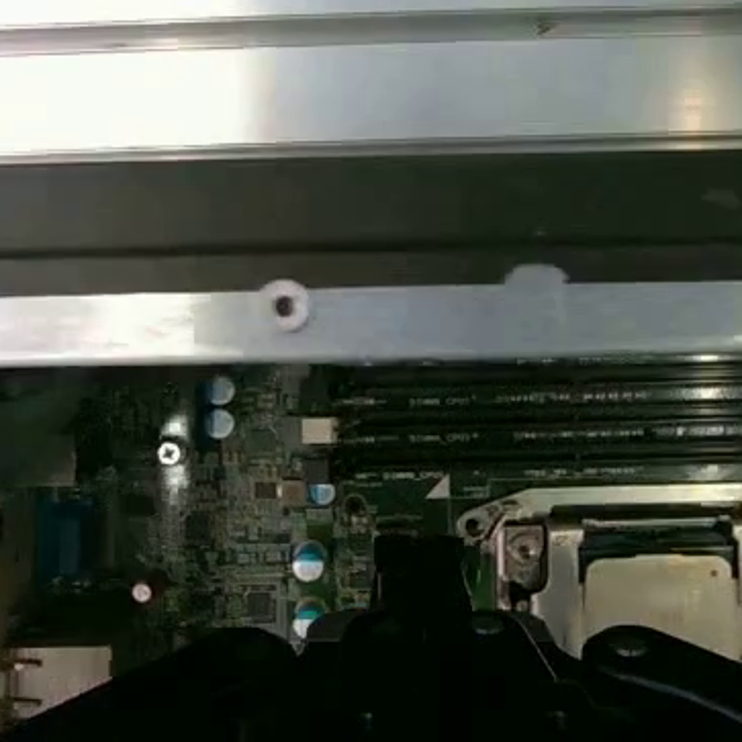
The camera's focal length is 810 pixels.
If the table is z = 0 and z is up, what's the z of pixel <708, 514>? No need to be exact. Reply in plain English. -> It's 0.04 m up.
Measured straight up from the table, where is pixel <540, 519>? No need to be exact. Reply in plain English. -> It's 0.04 m up.
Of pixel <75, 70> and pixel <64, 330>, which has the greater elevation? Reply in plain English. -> Pixel <64, 330> is higher.
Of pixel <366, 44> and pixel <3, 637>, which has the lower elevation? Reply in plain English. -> It's pixel <366, 44>.
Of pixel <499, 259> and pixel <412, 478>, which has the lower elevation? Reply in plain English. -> Pixel <412, 478> is lower.
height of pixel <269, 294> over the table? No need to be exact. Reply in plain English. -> Its height is 0.18 m.
